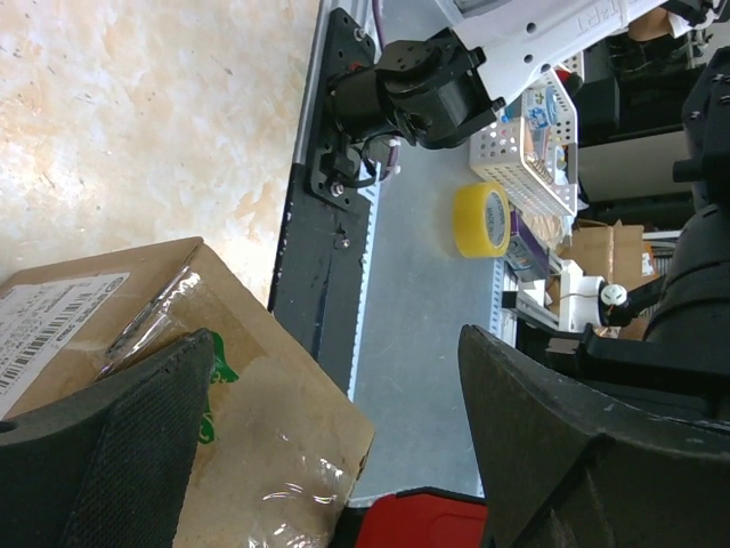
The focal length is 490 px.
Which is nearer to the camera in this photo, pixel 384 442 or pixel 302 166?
pixel 302 166

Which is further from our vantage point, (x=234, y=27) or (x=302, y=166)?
(x=302, y=166)

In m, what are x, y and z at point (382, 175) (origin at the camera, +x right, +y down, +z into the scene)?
(0.019, -0.111, 0.559)

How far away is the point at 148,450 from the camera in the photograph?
9.7 cm

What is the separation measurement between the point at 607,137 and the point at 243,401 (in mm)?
4762

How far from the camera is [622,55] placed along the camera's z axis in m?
5.761

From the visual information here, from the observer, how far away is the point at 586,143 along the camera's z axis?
14.103 ft

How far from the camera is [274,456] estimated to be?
0.167 m

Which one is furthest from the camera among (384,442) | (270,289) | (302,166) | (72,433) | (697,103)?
(384,442)

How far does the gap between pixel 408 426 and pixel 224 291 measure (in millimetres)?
475

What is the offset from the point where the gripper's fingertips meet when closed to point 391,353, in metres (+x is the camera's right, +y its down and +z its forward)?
(0.039, 0.070, 0.413)

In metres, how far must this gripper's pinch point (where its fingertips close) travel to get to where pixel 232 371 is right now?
0.037

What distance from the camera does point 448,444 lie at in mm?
672

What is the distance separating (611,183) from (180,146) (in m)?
4.756

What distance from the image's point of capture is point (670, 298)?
190mm

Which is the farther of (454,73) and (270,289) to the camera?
(270,289)

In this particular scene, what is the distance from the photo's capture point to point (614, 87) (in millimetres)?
4166

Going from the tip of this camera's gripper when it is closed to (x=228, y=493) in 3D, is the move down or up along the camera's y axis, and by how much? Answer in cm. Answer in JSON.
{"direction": "down", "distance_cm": 4.9}

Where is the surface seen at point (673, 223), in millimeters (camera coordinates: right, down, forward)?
(2609, -430, 4316)

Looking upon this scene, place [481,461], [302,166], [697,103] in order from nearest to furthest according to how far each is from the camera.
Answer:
[481,461] < [697,103] < [302,166]

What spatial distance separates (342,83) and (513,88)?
15.8 cm

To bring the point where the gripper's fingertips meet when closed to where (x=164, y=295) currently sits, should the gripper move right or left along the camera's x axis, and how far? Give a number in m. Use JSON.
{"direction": "left", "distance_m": 0.049}

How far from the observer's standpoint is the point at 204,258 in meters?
0.153

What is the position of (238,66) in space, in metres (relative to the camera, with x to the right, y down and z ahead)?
(-0.103, -0.168, 0.394)

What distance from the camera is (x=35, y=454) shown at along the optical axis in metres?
0.059

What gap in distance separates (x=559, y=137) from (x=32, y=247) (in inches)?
34.16
